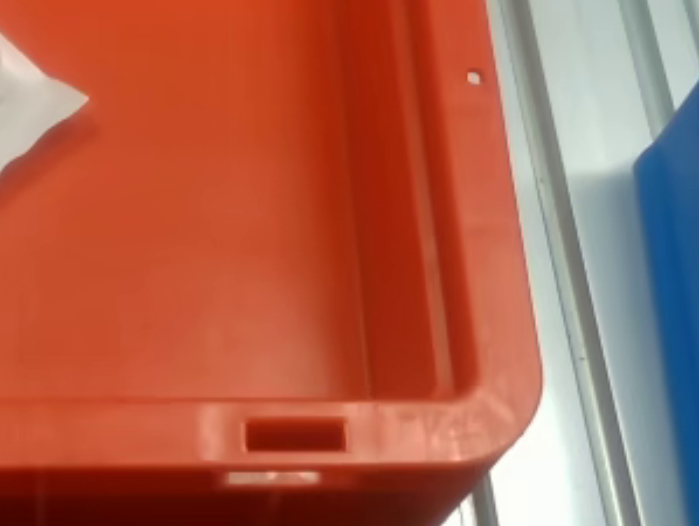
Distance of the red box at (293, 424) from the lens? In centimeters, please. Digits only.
30

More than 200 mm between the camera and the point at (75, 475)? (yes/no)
Yes.

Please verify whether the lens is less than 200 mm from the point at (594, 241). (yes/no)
No.

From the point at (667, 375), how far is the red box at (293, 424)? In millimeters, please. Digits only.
151

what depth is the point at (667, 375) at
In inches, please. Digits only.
16

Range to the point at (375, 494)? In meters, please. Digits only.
0.32

